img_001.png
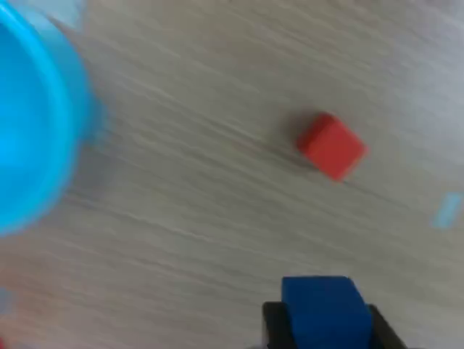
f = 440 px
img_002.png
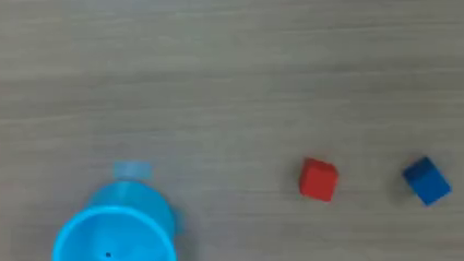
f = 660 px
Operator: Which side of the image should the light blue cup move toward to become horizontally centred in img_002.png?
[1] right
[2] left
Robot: 1
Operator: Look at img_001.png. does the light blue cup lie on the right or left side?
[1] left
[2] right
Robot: 1
